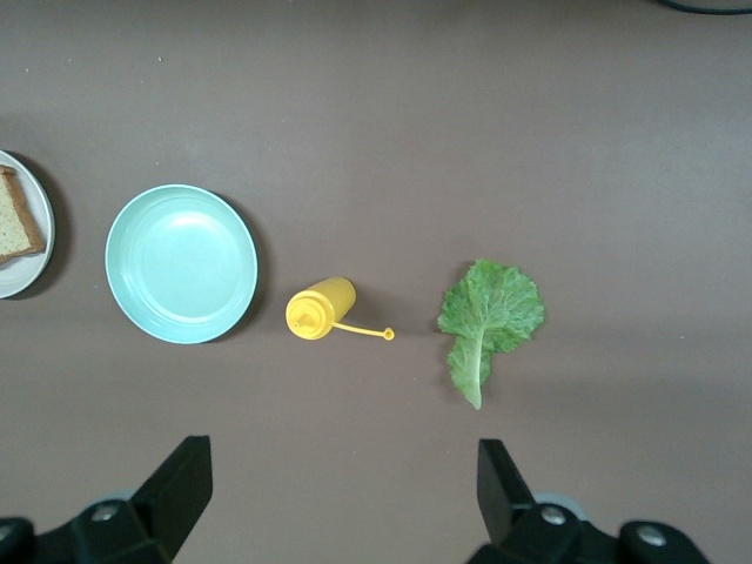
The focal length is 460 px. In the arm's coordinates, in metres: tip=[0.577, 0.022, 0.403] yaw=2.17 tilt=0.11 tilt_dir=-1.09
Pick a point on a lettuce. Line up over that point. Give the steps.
Lettuce: pixel (488, 316)
Spot straight below the gripper: (403, 298)
Gap right in the image ≈ 0.102 m
Gap up in the image ≈ -0.020 m
Image right, in the arm's axes = (cos(yaw), sin(yaw)) = (cos(2.17), sin(2.17)) = (-0.564, 0.826)
Image up, in the arm's axes = (-sin(yaw), cos(yaw)) = (-0.826, -0.564)
Move = gap right × image right + gap up × image up = 0.102 × (-0.564, 0.826) + (-0.020) × (-0.826, -0.564) = (-0.041, 0.096) m
New position = tip + move = (0.577, 0.022) + (-0.041, 0.096) = (0.536, 0.118) m
Length of the move = √((-0.041)² + 0.096²) = 0.104 m
Already lined up (within 0.02 m)? 0.104 ≥ 0.02, so no
